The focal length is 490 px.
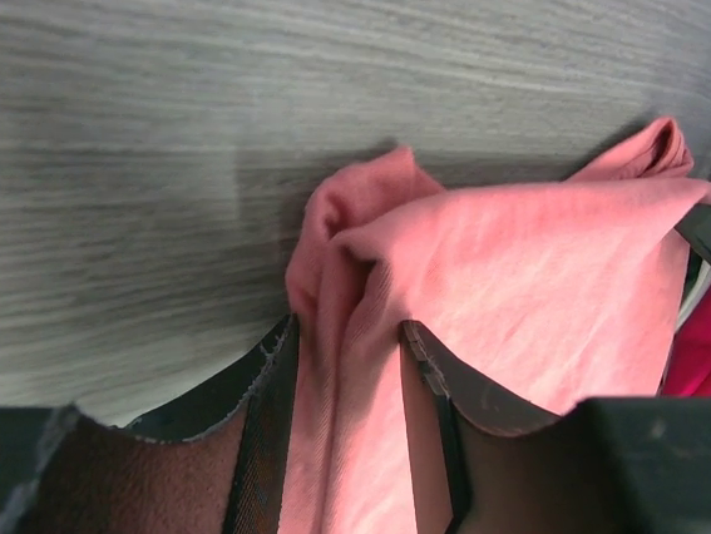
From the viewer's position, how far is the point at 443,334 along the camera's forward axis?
17.0 cm

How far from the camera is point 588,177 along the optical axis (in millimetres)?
215

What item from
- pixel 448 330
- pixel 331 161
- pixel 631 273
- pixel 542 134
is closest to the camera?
pixel 331 161

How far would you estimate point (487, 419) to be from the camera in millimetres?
71

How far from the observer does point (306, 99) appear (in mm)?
127

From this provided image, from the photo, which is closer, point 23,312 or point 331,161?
point 23,312

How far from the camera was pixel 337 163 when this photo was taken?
0.141 meters

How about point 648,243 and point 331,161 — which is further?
point 648,243

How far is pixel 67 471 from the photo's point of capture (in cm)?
3.5

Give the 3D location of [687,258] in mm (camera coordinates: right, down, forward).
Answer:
(185, -4, 268)

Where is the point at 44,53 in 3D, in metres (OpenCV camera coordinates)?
(-0.058, -0.040, 0.092)

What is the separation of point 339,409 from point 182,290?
0.057m

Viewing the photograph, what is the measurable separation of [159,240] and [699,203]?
24.6 cm

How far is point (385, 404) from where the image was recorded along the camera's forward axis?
0.518 feet

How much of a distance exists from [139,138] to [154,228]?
0.021 meters

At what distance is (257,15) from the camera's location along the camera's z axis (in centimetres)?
11.2

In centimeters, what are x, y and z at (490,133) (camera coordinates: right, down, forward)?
(4.8, -4.7, 17.4)

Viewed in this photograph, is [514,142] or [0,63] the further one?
[514,142]

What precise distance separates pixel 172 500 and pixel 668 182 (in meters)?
0.253

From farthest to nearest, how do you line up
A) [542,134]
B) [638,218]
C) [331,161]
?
[638,218], [542,134], [331,161]

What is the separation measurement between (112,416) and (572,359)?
0.199 metres

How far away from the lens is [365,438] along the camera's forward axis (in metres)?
0.155

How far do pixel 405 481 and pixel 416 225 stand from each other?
0.099m
